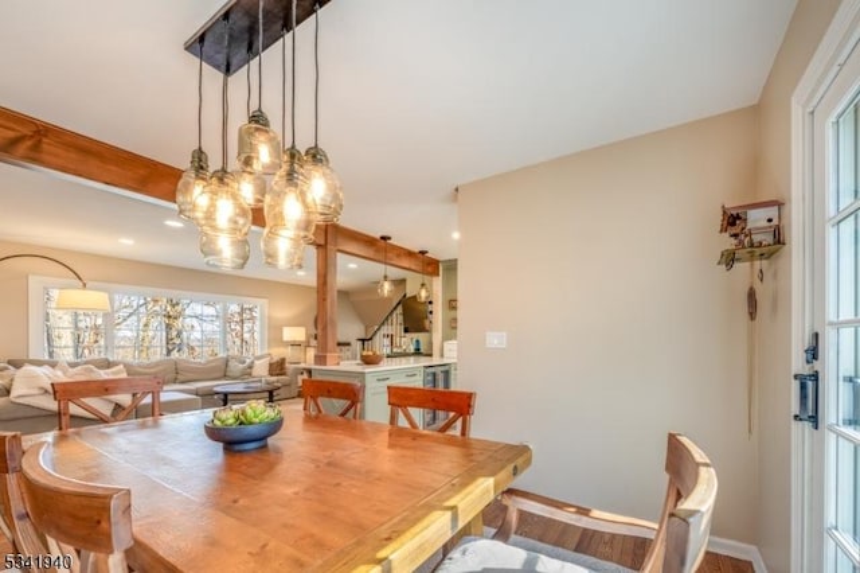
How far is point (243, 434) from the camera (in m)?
1.497
